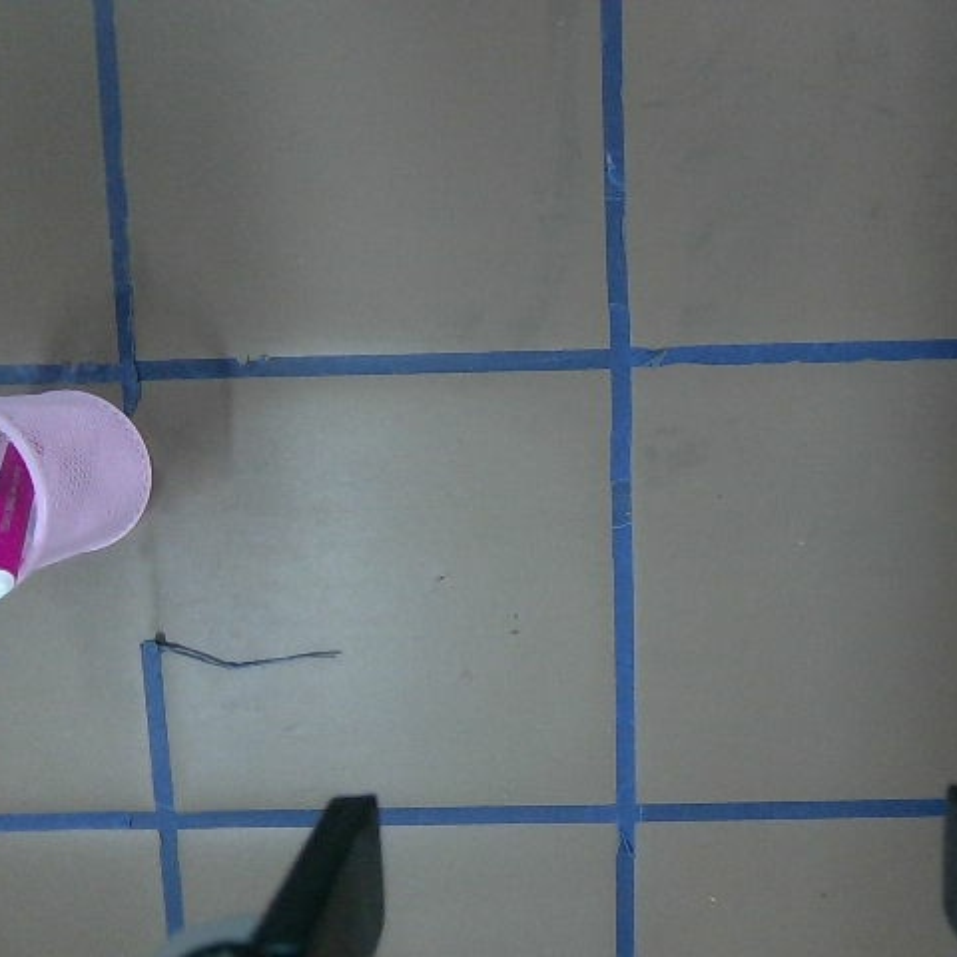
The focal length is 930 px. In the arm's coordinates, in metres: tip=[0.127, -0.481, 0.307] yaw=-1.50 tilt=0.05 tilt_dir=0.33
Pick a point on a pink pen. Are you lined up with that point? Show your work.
Pink pen: pixel (0, 543)
Spot straight below the gripper: (621, 550)
Error right in the image ≈ -0.253 m
Error up in the image ≈ 0.024 m
Image right, in the arm's axes = (cos(yaw), sin(yaw)) = (cos(-1.50), sin(-1.50)) = (0.071, -0.997)
Image up, in the arm's axes = (-sin(yaw), cos(yaw)) = (0.997, 0.071)
Move = error right × image right + error up × image up = -0.253 × (0.071, -0.997) + 0.024 × (0.997, 0.071) = (0.006, 0.254) m
Target = tip + move = (0.127, -0.481) + (0.006, 0.254) = (0.133, -0.227) m
Distance to move = √(0.006² + 0.254²) = 0.254 m
Lined up (within 0.02 m)? 0.254 ≥ 0.02, so no
